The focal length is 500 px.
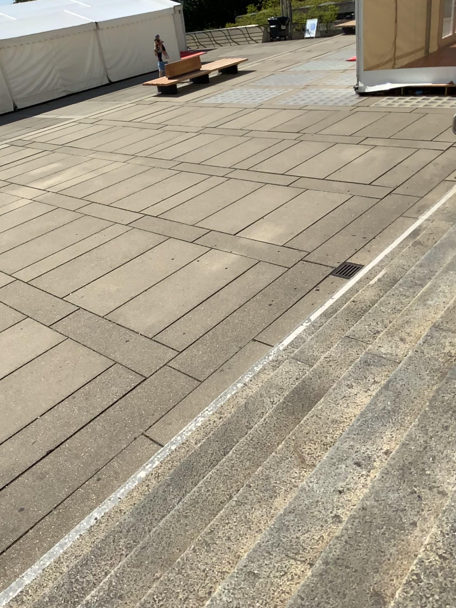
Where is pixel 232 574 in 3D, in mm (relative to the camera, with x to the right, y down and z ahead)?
(23, 1087, 1973)

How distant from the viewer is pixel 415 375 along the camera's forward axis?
2.68 meters

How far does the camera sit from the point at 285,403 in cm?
318

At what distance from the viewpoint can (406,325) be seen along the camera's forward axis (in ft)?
11.0

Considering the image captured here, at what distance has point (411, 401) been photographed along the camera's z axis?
96.9 inches

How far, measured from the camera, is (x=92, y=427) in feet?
12.3

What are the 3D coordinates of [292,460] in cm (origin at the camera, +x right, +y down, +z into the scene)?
(33, 83, 255)

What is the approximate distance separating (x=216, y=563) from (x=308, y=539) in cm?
42

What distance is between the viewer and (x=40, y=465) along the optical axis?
3.48m

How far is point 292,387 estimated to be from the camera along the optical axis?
3371 millimetres

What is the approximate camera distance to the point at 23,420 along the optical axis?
3.89m

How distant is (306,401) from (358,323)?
3.17ft

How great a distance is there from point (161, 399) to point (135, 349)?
82 cm

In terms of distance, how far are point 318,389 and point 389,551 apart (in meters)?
1.41

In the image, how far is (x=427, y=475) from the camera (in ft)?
6.55

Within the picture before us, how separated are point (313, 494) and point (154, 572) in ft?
2.65

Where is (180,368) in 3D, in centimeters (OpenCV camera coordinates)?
(-39, 60, 424)

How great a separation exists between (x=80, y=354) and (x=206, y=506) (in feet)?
8.02
